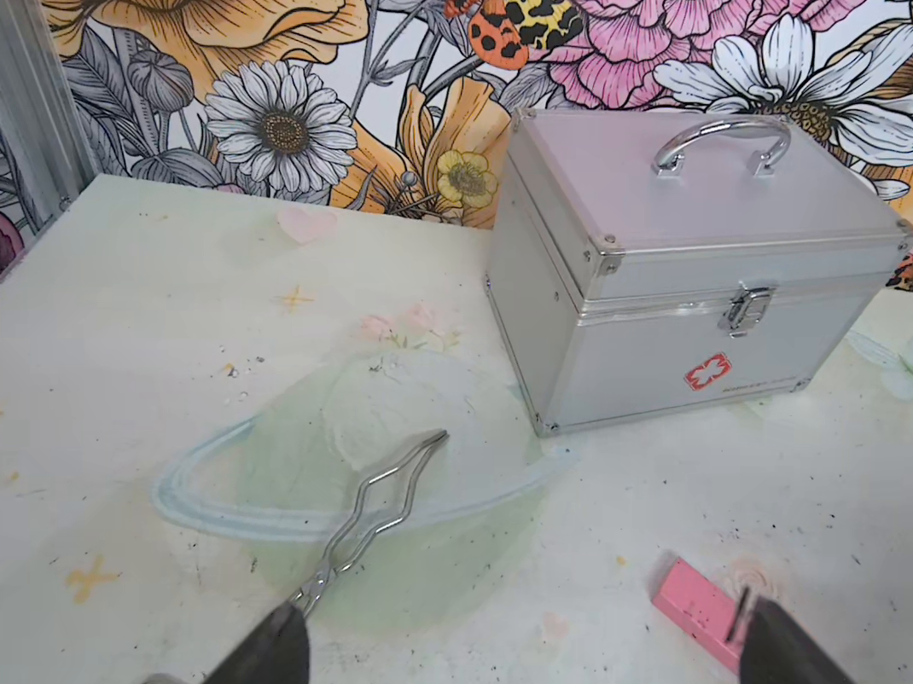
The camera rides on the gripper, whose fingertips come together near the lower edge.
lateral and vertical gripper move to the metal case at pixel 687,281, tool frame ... right: 99 mm; down: 52 mm
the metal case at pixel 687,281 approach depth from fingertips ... 255 mm
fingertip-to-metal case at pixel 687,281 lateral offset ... right: 99 mm
